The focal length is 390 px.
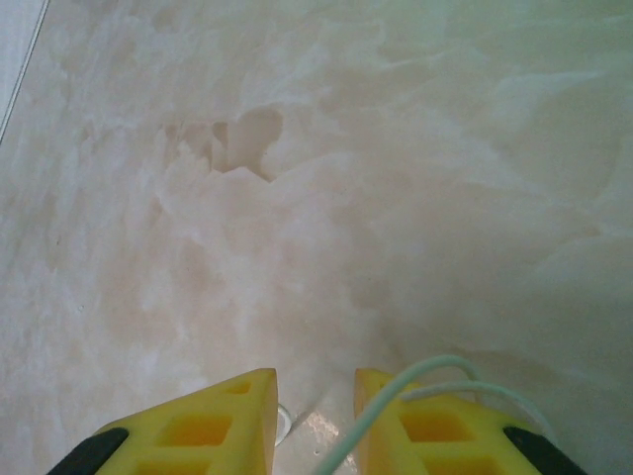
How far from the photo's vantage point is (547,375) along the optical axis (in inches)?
3.06

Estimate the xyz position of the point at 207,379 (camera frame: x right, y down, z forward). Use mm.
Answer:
(-38, 48, 134)

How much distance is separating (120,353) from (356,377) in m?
0.12

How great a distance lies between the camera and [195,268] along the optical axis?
5.89 inches

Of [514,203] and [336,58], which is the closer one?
[514,203]

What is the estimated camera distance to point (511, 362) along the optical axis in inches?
3.22

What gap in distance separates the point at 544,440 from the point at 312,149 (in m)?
0.10

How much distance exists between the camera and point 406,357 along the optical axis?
3.75 inches

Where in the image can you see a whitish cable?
(380,398)

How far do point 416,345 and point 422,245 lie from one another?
25mm

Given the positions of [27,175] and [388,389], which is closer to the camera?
[388,389]

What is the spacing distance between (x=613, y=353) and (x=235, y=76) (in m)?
0.15

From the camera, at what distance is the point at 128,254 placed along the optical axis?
18.0 cm

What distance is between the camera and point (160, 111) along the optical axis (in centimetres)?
18.9

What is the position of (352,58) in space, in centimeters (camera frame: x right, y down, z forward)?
(1.1, -5.8, 12.4)

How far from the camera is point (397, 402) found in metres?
0.07

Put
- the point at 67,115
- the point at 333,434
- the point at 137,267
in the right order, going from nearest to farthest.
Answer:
the point at 333,434 → the point at 137,267 → the point at 67,115

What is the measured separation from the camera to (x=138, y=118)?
0.20 metres
